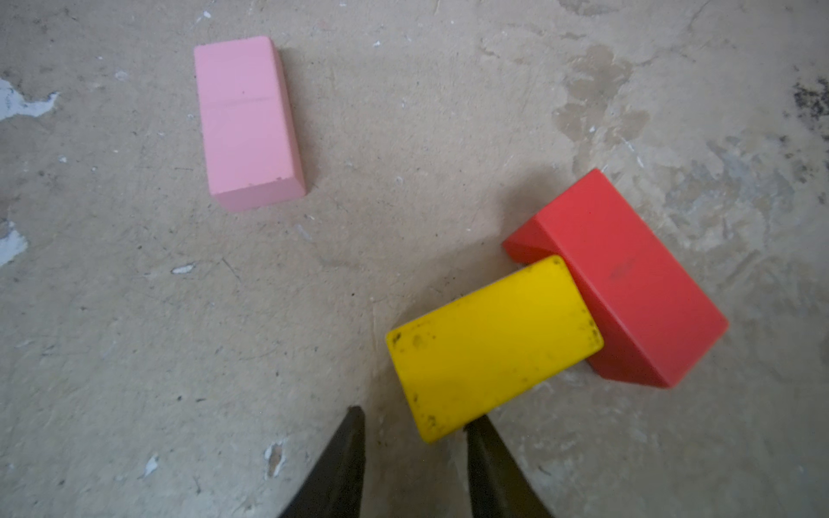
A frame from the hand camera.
> If the yellow block at x=491, y=345 is going to bump into the red block at x=628, y=278 by moving sideways, it has to move which way in the picture, left or right?
[a] left
[b] right
[b] right
> To keep a tool well away from the red block at x=628, y=278, on which side of the yellow block at x=491, y=345 should it wait, right or left in the image?
[a] right
[b] left
[b] left
> Nudging the pink block at x=248, y=121 sideways with fingers on its left side in the camera's view: toward the gripper or away from the gripper?
[a] away from the gripper
[b] toward the gripper
[b] toward the gripper
> Between the pink block at x=248, y=121 and the image centre, which has the larger pixel x-coordinate, the centre or the object?
[a] the object
[b] the centre
[b] the centre
> If the image is revealed gradually from the bottom up, which of the yellow block at x=491, y=345 or the pink block at x=248, y=121 appears first?
[a] the pink block
[b] the yellow block
[b] the yellow block
